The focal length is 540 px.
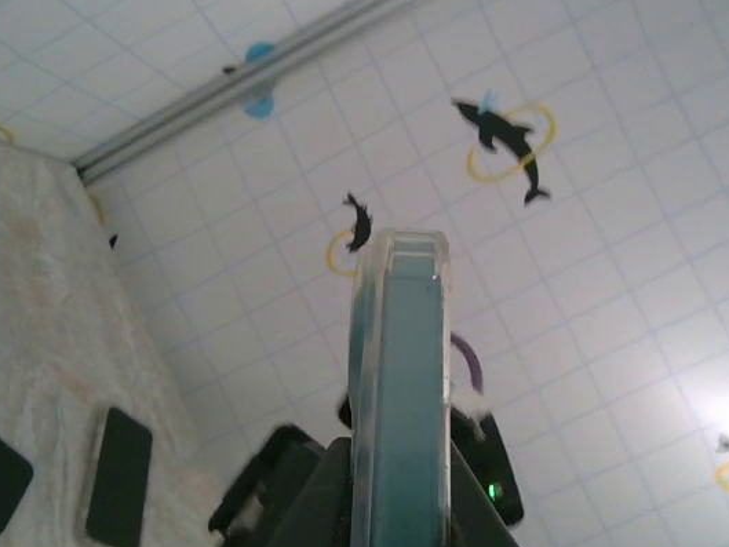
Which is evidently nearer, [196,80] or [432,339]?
[432,339]

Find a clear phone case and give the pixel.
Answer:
(368, 358)

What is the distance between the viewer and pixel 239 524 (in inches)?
10.04

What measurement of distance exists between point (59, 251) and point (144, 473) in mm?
279

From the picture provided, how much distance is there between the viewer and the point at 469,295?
0.76 m

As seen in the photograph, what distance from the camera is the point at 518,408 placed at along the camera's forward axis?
751 millimetres

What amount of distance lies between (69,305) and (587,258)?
2.158 feet

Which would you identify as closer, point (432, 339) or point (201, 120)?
point (432, 339)

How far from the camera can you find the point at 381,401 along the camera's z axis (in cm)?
7.0

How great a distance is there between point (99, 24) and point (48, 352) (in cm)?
34.4

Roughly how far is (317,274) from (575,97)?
1.439ft

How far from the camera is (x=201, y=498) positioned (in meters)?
0.68

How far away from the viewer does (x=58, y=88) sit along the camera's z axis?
63.9 cm

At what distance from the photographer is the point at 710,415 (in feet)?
2.35

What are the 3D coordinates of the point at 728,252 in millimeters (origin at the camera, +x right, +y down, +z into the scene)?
(496, -28, 712)

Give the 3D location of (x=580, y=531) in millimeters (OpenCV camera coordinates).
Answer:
(305, 363, 741)

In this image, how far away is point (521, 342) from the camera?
0.75m

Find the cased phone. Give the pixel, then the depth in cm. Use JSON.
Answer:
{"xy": [405, 386], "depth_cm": 7.1}
